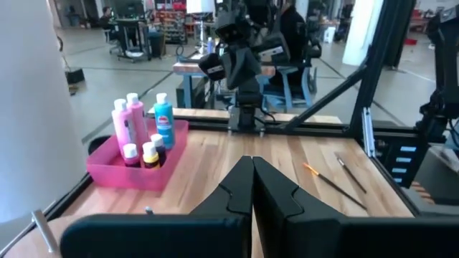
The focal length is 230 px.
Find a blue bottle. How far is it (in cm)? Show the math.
Location: (163, 107)
Opposite edges: (161, 93), (166, 148)
Apparent size = √((166 − 161)² + (148 − 93)²) = 55 px
Actual size ≈ 15.9 cm
Distance = focal length × actual size ÷ apparent size = 230 × 15.9 ÷ 55 = 66.5 cm
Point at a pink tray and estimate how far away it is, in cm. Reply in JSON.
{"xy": [109, 172], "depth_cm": 51.9}
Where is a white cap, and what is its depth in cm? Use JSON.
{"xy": [130, 147], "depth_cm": 51.9}
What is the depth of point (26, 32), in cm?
22.0
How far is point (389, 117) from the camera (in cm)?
301.2
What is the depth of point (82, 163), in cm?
32.0
